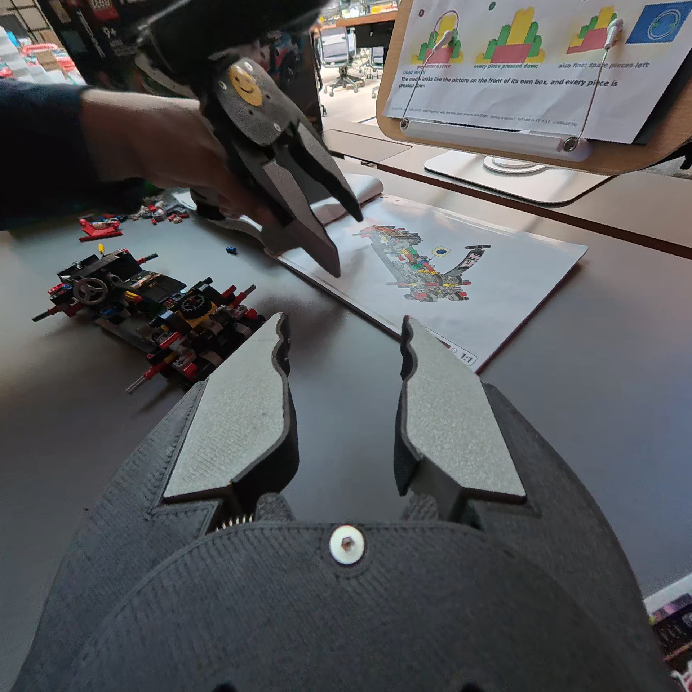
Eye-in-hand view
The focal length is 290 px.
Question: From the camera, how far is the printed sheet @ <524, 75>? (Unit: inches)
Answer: 11.4

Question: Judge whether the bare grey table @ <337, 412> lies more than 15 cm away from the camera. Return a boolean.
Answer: true

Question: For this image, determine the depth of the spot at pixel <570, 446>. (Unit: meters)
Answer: 0.166

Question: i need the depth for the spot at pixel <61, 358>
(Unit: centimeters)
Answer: 26.5

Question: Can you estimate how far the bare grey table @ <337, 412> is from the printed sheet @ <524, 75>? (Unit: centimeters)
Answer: 37.6

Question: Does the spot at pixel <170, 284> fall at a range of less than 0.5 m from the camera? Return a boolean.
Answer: true

